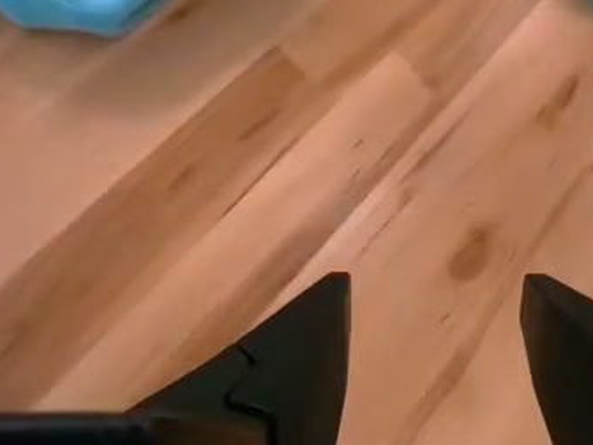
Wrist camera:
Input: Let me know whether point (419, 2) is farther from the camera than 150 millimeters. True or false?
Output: True.
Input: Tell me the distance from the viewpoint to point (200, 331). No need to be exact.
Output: About 266 millimeters.
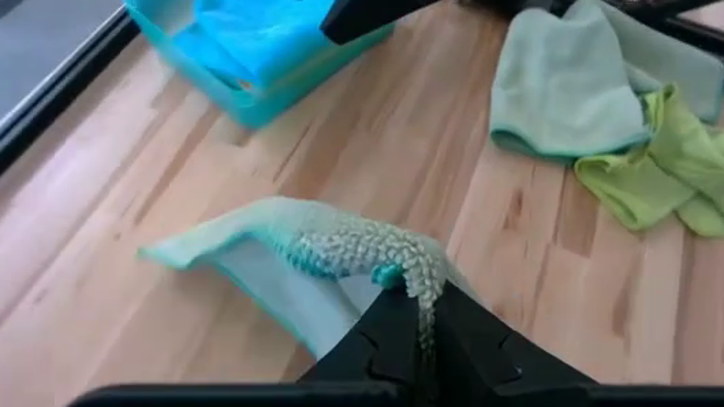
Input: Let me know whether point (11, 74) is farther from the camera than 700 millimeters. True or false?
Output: True.
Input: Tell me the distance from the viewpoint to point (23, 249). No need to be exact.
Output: About 392 millimeters.
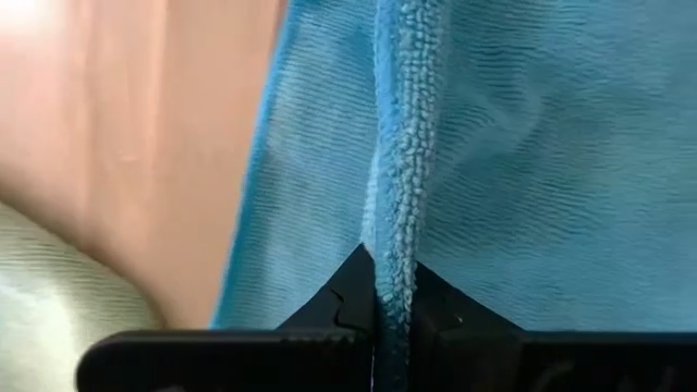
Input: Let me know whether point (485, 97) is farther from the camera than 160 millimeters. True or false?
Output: False.
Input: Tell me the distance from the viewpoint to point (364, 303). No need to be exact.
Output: About 67 millimeters.
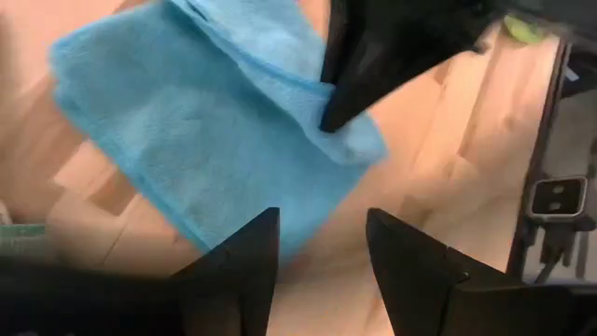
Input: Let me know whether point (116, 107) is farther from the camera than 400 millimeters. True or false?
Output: False.
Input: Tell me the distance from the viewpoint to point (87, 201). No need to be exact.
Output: About 184 millimeters.
